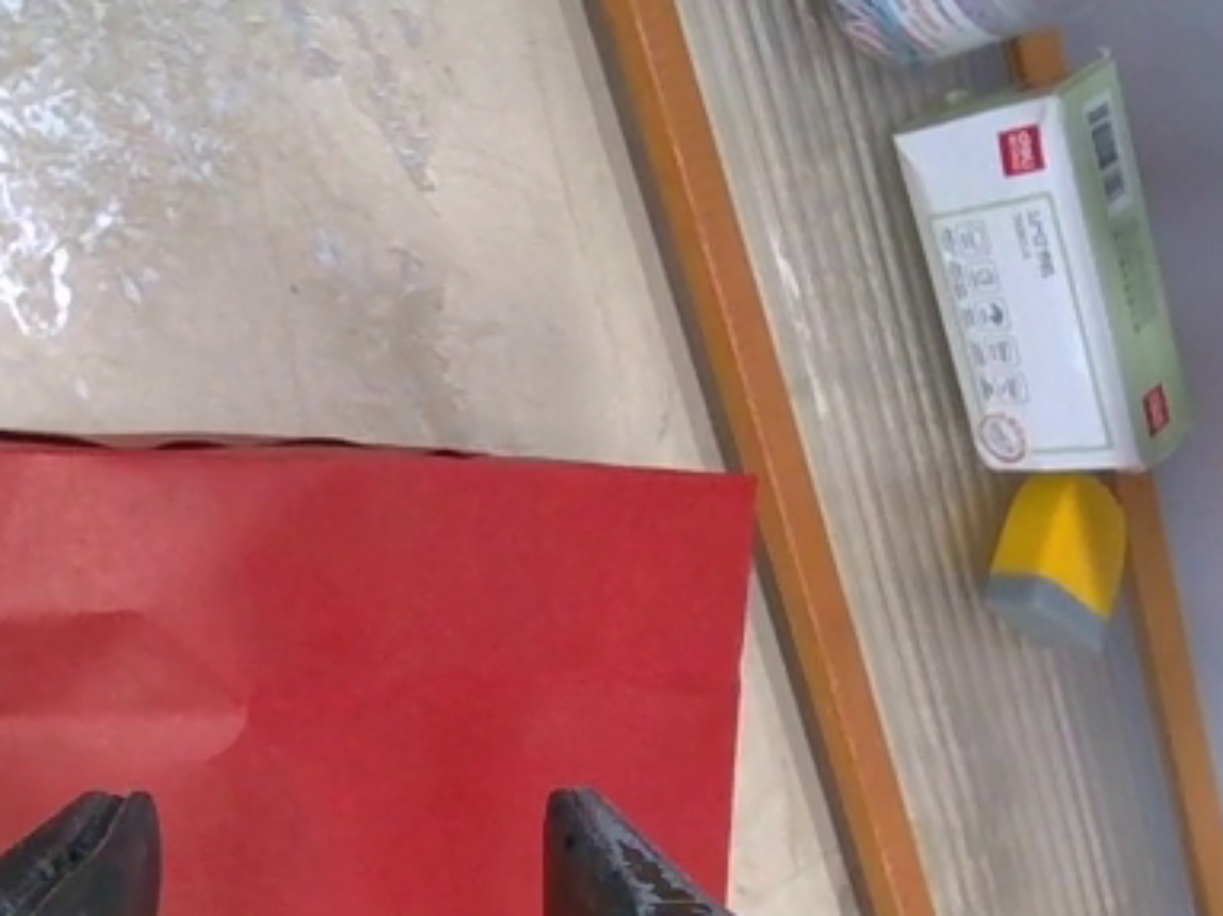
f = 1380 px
> With pixel x increasing to the right, is the white box at (1020,170)'s x-coordinate minus the image centre's x negative or positive?
positive
> If the arm reached for the image centre instead of the white box at (1020,170), which way would it need to shift to reach the white box at (1020,170), right or left?
right
